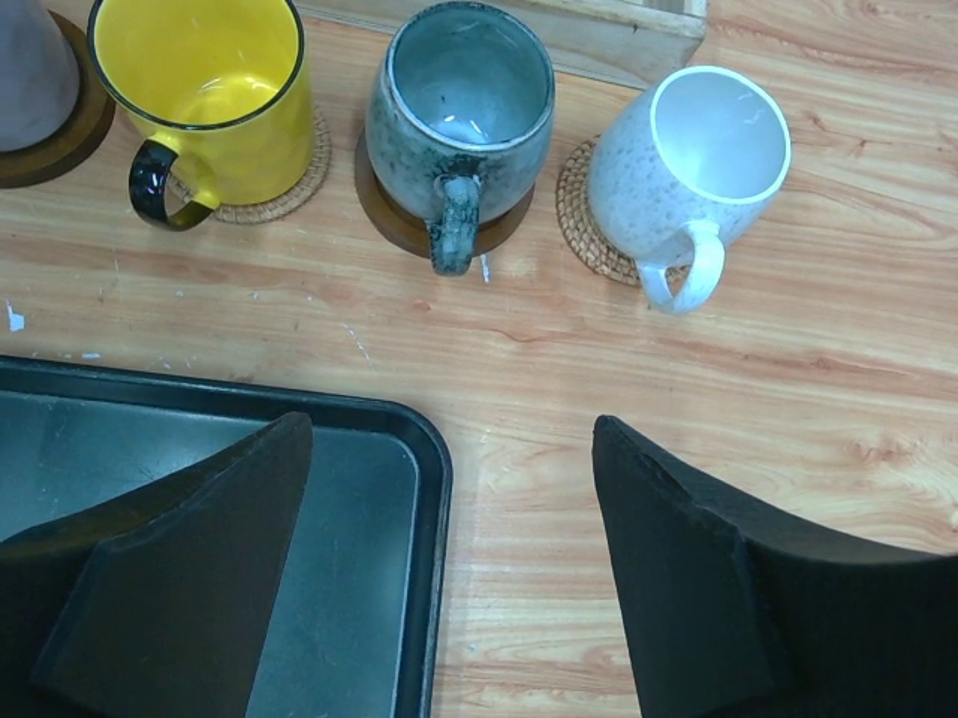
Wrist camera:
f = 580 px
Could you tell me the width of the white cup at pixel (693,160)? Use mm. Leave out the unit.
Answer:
88
